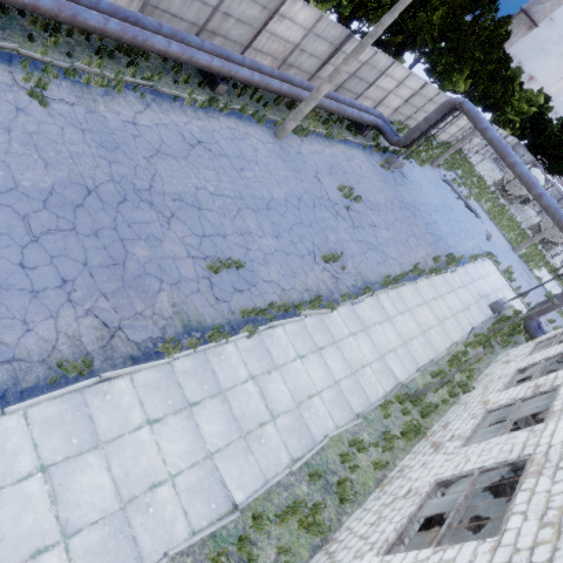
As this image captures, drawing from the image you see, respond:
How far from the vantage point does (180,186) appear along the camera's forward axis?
40.7 ft

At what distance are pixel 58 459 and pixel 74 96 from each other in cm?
935

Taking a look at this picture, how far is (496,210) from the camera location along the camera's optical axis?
1663 inches

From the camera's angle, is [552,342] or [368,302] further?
[552,342]

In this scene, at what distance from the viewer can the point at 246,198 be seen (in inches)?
572

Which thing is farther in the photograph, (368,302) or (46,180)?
(368,302)

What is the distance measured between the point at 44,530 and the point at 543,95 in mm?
65345

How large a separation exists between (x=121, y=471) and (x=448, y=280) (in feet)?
65.5

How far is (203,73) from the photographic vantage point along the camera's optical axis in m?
17.1

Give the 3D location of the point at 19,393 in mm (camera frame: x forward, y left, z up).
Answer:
(6715, 4211, -1786)

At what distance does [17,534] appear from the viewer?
5849 mm

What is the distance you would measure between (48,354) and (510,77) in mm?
56901

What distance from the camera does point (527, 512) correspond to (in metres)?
6.93

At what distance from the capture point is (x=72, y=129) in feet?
34.5

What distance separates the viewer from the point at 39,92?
32.8 ft

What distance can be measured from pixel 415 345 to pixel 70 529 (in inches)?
532

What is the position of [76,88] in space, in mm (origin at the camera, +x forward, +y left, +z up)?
(11445, 5761, 5428)

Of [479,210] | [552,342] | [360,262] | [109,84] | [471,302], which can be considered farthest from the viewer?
[479,210]

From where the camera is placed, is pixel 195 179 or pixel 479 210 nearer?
pixel 195 179

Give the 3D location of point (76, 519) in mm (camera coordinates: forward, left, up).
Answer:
(6422, 3073, -3527)

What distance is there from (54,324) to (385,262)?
14.6m

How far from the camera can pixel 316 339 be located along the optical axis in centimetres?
1304

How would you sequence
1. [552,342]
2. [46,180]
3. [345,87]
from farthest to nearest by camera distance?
1. [345,87]
2. [552,342]
3. [46,180]
